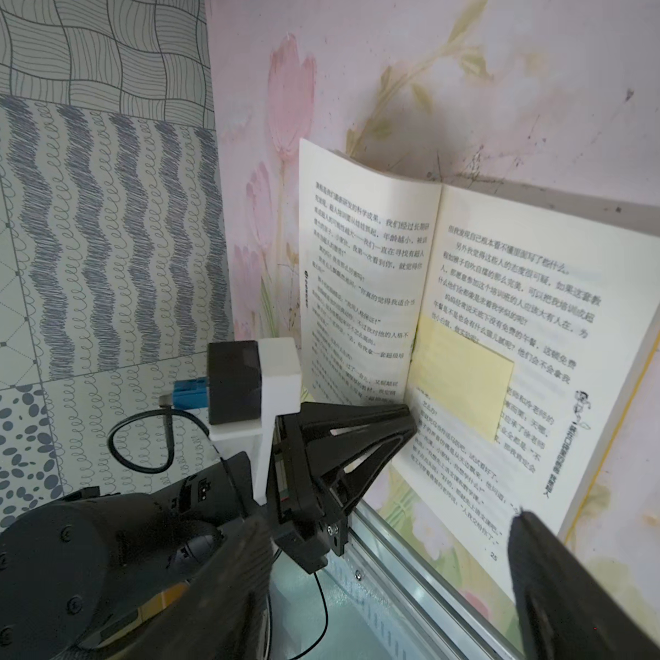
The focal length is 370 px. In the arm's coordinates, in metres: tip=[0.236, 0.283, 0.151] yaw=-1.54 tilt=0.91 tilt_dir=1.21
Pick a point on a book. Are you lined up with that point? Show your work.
Book: pixel (480, 308)
Where the gripper would land if lowered vertically: (601, 404)
Gap right in the image ≈ -0.068 m
Gap up in the image ≈ 0.038 m
Image right, in the arm's axes = (cos(yaw), sin(yaw)) = (cos(-1.54), sin(-1.54)) = (0.031, -1.000)
Image up, in the arm's axes = (-sin(yaw), cos(yaw)) = (1.000, 0.031)
Move = gap right * image right + gap up * image up = -0.068 * (0.031, -1.000) + 0.038 * (1.000, 0.031) = (0.036, 0.069) m
New position = tip + move = (0.236, 0.283) + (0.036, 0.069) = (0.272, 0.352) m
Distance to move = sqrt(0.036^2 + 0.069^2) = 0.078 m
Lined up (within 0.02 m)? 0.078 >= 0.02, so no
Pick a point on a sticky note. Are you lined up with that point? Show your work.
Sticky note: pixel (462, 374)
Where the gripper would land if lowered vertically: (601, 404)
Gap right in the image ≈ -0.082 m
Gap up in the image ≈ -0.004 m
Image right, in the arm's axes = (cos(yaw), sin(yaw)) = (cos(-1.54), sin(-1.54)) = (0.031, -1.000)
Image up, in the arm's axes = (-sin(yaw), cos(yaw)) = (1.000, 0.031)
Move = gap right * image right + gap up * image up = -0.082 * (0.031, -1.000) + (-0.004) * (1.000, 0.031) = (-0.007, 0.082) m
New position = tip + move = (0.236, 0.283) + (-0.007, 0.082) = (0.229, 0.365) m
Distance to move = sqrt((-0.007)^2 + 0.082^2) = 0.082 m
Lined up (within 0.02 m)? 0.082 >= 0.02, so no
